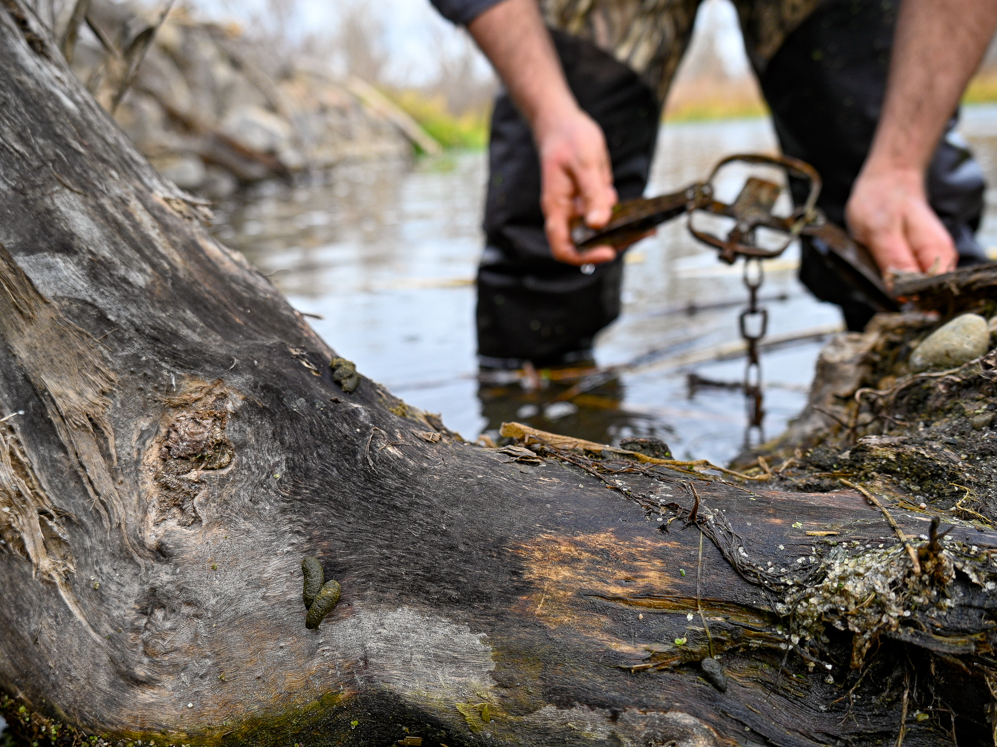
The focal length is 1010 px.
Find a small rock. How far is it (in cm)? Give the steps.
Location: (953, 344)
Edges: (910, 366), (986, 327)
Size in the image = sqrt((986 - 910)^2 + (366 - 327)^2) = 85 px
Real size: about 8.0 cm
Depth = focal length * real size / size in the image = 1010 * 8.0 / 85 = 95.1 cm
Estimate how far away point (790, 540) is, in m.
0.724
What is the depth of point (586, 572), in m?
0.730
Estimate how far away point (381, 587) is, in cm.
75.4
